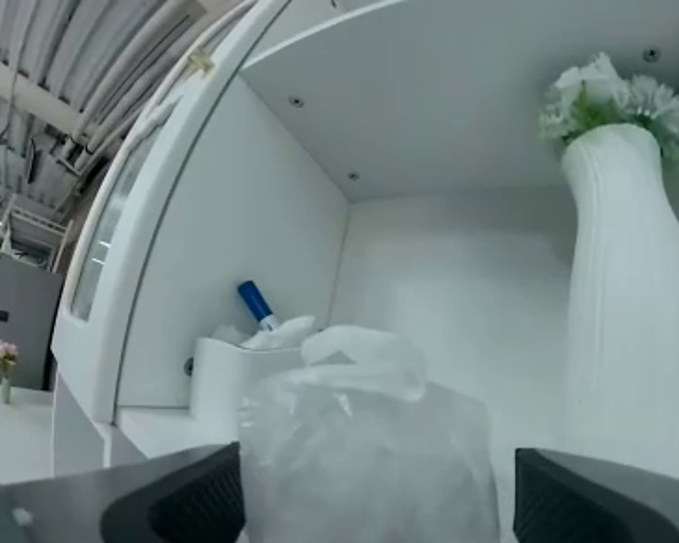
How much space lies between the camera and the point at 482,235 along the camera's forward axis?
0.310 m

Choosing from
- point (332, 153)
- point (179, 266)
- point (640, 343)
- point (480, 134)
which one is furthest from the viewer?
point (332, 153)

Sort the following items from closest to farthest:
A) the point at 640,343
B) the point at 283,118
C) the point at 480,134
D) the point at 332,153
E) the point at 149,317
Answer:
1. the point at 640,343
2. the point at 149,317
3. the point at 480,134
4. the point at 283,118
5. the point at 332,153

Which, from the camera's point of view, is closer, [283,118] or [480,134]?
[480,134]

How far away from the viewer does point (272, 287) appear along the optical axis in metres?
0.292

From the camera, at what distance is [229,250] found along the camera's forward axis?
25.1 cm

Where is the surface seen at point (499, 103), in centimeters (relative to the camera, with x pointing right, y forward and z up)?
(13.6, 21.3, 15.6)

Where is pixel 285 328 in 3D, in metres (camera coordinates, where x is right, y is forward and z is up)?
(-0.041, 0.206, -0.041)

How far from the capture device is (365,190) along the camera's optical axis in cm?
39.4

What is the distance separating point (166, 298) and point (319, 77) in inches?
9.04

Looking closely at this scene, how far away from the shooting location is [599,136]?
0.137 metres

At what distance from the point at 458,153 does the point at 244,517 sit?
1.122 ft

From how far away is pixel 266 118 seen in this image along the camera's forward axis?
28.4cm

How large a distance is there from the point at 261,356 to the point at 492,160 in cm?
30.0

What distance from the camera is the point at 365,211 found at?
1.340 ft

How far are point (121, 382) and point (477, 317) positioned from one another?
1.066 feet

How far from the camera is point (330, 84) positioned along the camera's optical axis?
0.815ft

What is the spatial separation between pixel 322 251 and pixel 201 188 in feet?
0.570

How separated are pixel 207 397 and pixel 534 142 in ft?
1.185

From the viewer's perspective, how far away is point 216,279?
0.237 metres

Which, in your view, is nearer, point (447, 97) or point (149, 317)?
point (149, 317)

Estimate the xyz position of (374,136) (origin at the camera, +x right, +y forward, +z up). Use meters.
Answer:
(0.036, 0.299, 0.149)

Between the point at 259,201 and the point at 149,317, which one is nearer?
the point at 149,317
